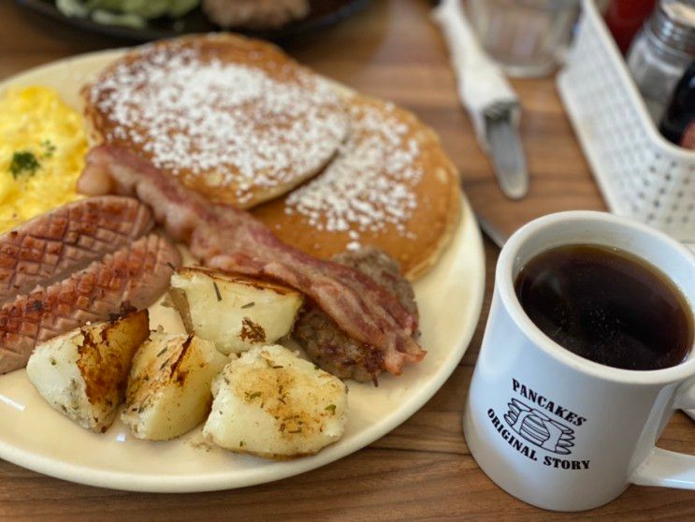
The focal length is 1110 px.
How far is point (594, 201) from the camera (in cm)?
59.2
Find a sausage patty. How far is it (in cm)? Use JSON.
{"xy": [338, 340], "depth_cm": 45.3}
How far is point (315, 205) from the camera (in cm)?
52.5
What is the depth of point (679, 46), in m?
0.546
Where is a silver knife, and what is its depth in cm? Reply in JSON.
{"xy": [506, 149], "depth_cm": 60.3}
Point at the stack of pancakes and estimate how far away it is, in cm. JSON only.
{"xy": [282, 147], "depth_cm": 54.0}
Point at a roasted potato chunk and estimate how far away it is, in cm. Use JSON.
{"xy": [276, 405], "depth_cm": 41.1}
